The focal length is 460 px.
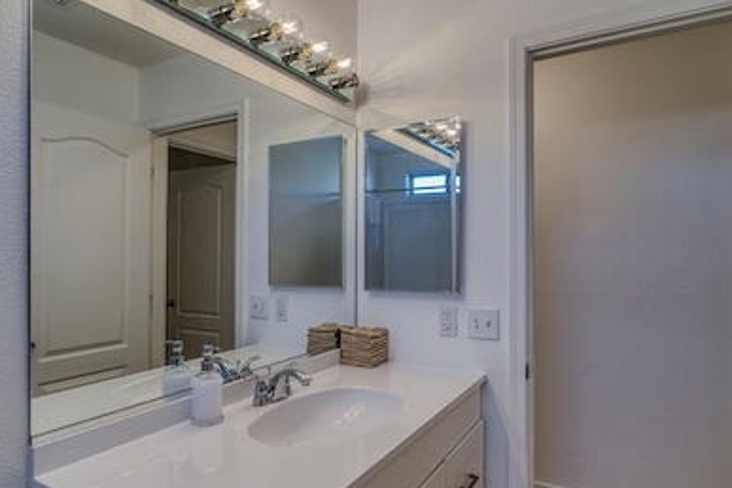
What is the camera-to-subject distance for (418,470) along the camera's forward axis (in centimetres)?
114

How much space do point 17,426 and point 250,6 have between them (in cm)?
121

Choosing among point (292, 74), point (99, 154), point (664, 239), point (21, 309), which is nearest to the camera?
point (21, 309)

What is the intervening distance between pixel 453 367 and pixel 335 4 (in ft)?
4.84

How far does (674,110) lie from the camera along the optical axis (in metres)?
2.21

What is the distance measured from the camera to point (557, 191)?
247cm

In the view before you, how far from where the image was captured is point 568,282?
2.43 m

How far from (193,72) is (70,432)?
935 mm

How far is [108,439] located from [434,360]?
1112mm

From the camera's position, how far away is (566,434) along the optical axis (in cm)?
242

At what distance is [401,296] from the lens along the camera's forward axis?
181 cm

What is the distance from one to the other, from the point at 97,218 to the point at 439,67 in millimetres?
1308

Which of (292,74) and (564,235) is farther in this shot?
(564,235)

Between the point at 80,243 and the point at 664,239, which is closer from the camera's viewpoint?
the point at 80,243

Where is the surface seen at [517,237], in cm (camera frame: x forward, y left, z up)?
(160, -52, 2)

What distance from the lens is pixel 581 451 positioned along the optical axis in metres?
2.38

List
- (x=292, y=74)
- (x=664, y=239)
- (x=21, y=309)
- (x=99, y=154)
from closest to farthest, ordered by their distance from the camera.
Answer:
(x=21, y=309)
(x=99, y=154)
(x=292, y=74)
(x=664, y=239)

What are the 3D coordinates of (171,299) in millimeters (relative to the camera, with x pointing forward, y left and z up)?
(1255, 541, -157)

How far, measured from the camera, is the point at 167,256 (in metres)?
1.25

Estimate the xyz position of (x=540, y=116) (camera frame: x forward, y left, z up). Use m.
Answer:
(2.52, -0.93, 0.68)

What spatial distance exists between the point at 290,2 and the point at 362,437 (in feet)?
4.69

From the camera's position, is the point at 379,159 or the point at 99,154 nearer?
the point at 99,154

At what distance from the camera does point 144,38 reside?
3.70 feet
